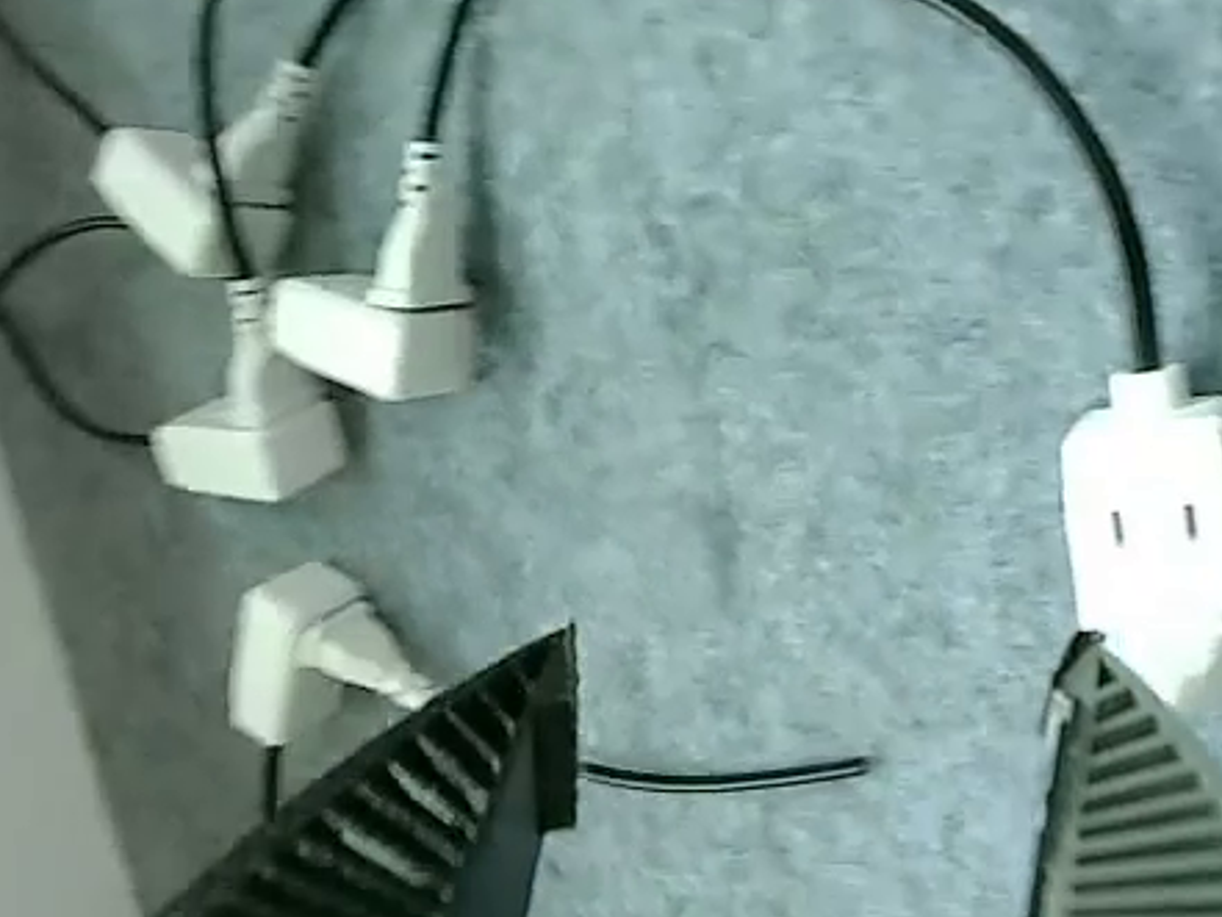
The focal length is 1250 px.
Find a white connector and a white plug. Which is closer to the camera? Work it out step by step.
White connector: pixel (259, 441), depth ≈ 33.1 cm
White plug: pixel (1165, 519), depth ≈ 22.0 cm
Compare the depths: 22.0 < 33.1
Closer to the camera: white plug
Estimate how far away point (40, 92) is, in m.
0.39
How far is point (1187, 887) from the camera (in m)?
0.09
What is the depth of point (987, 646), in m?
0.27
